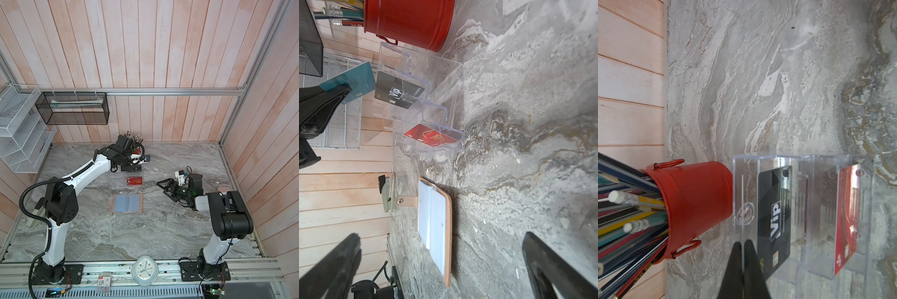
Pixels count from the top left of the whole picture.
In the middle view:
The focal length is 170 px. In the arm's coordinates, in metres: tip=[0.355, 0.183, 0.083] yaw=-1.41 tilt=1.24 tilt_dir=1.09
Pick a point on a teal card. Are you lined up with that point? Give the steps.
Teal card: pixel (357, 77)
Spot straight below the gripper: (526, 225)
Offset right in the image ≈ -0.107 m
Offset up in the image ≈ 0.137 m
Image right, in the arm's axes = (cos(yaw), sin(yaw)) = (cos(-1.41), sin(-1.41)) = (0.160, -0.987)
Image up, in the arm's axes = (-sin(yaw), cos(yaw)) = (0.987, 0.160)
Move = offset right × image right + offset up × image up = -0.107 × (0.160, -0.987) + 0.137 × (0.987, 0.160) = (0.118, 0.128) m
Goal = tip + move = (0.355, 0.183) + (0.118, 0.128) = (0.473, 0.311) m
Length of the move = √(0.118² + 0.128²) = 0.174 m
Lined up (within 0.02 m)? 0.174 ≥ 0.02, so no
